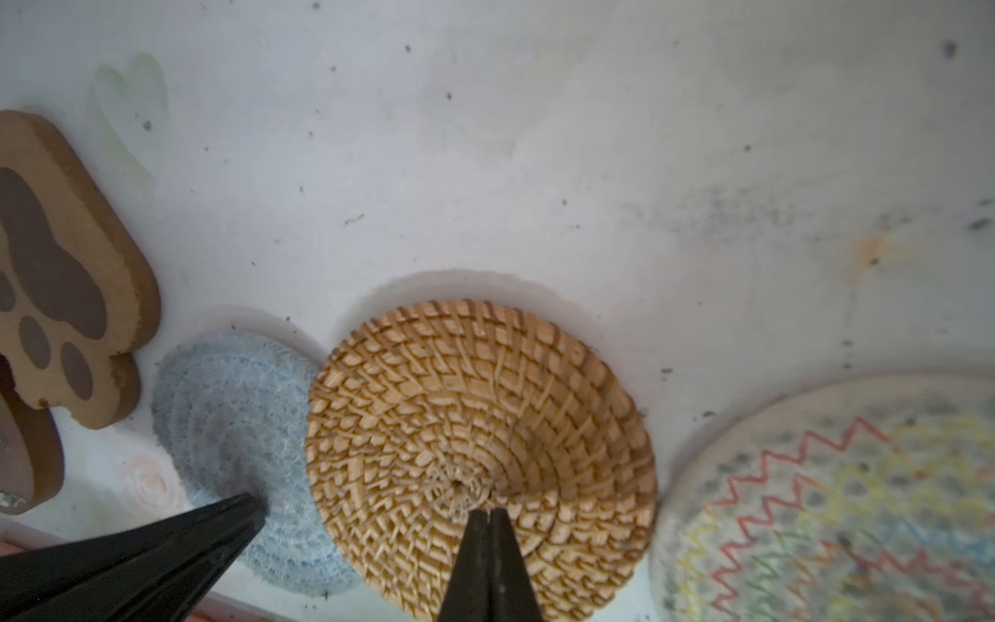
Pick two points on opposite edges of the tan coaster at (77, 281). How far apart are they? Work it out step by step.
Physical size ≈ 10.8 cm
Opposite edges: (79, 161), (79, 421)
Size in pixels = 421 - 161 = 260 px
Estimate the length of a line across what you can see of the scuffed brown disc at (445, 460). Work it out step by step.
Physical size ≈ 10.5 cm
Opposite edges: (307, 460), (653, 460)
Size in pixels = 653 - 307 = 346 px
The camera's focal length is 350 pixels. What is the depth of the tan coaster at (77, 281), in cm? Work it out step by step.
Distance from the camera = focal length × physical size / size in pixels = 350 × 10.8 / 260 = 14.5 cm
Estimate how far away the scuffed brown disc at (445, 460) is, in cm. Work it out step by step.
Distance from the camera = focal length × physical size / size in pixels = 350 × 10.5 / 346 = 10.6 cm
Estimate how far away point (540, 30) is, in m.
0.08
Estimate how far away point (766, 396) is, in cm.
8.2
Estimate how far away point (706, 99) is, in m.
0.07
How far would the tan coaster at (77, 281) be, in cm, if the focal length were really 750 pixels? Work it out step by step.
Distance from the camera = focal length × physical size / size in pixels = 750 × 10.8 / 260 = 31.2 cm
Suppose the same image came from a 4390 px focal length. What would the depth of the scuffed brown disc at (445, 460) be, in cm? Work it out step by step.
Distance from the camera = focal length × physical size / size in pixels = 4390 × 10.5 / 346 = 133.2 cm
